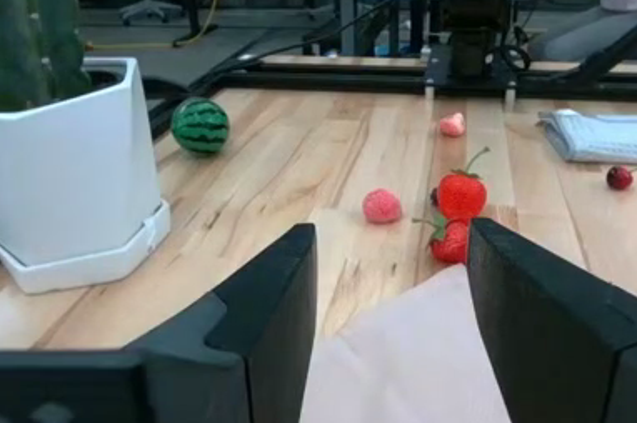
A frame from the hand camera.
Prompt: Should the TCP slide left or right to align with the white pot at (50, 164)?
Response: Left

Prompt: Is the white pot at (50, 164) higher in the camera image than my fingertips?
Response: Yes

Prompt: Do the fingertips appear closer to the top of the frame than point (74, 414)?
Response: Yes

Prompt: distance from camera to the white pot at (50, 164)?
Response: Approximately 34.4 centimetres

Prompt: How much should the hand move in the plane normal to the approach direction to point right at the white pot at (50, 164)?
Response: Left: 19.6 centimetres and down: 7.1 centimetres

